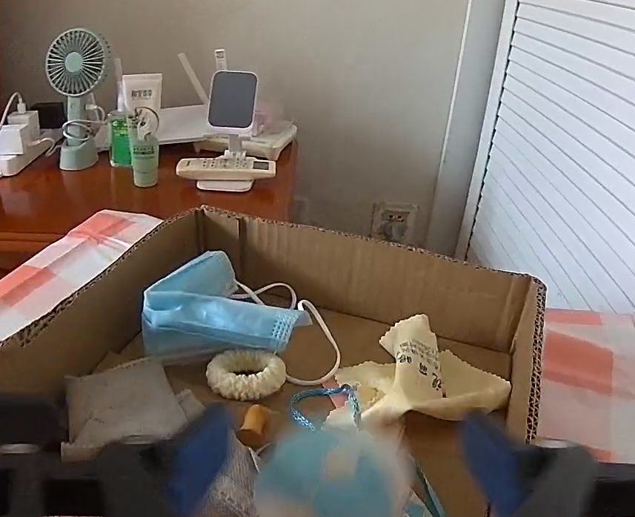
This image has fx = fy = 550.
Query: Camera distance of the surface at 626,291? Answer in a sentence.
Result: It's roughly 49.1 centimeters from the lens.
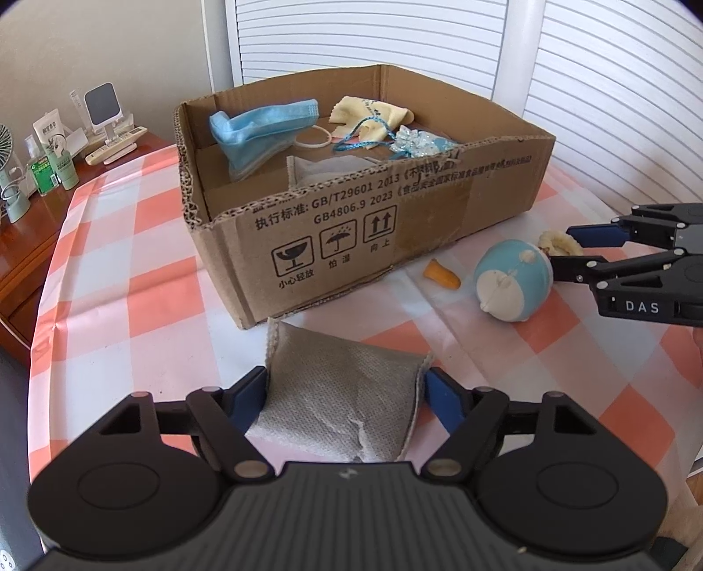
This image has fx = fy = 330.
Query: Camera distance of the surface at 378,410? Answer in a sentence.
Result: It's roughly 13.4 centimeters from the lens.
